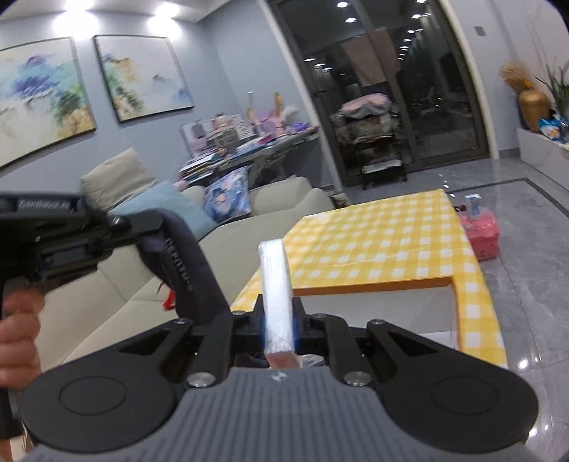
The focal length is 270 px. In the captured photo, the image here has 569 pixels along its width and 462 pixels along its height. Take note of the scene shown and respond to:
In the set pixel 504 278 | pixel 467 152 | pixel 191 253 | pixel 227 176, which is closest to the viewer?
pixel 191 253

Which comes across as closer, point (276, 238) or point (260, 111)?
point (276, 238)

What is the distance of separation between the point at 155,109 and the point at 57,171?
0.868 metres

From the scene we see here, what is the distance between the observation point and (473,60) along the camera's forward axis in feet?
4.807

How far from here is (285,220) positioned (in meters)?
1.139

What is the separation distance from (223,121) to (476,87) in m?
2.303

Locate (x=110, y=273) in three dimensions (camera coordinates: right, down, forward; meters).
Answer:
(-0.759, 0.151, 1.007)

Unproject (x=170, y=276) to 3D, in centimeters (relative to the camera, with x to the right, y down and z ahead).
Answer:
(-8.4, 2.8, 19.0)

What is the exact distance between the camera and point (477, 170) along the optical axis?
5.813 ft

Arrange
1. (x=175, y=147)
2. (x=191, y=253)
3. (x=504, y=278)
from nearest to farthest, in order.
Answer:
(x=191, y=253) < (x=504, y=278) < (x=175, y=147)

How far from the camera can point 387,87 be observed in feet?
6.727

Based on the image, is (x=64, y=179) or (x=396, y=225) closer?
(x=396, y=225)

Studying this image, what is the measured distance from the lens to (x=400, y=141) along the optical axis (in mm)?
2239

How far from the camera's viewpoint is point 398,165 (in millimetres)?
2173

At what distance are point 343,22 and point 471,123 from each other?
1556 mm

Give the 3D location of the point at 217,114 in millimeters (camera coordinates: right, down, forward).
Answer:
(-517, -1019, 1968)

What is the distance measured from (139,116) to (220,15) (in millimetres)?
1731

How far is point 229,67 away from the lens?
92.10 inches

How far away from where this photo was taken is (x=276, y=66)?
221.9cm

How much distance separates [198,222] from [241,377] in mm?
1331

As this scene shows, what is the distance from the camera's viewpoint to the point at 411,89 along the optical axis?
1987mm

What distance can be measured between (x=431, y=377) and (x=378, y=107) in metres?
2.318

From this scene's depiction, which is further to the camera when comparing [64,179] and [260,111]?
[260,111]
